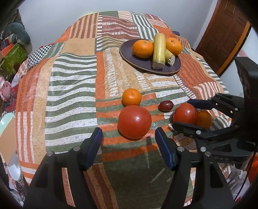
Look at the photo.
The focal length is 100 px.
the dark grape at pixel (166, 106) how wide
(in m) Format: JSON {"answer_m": 0.02}
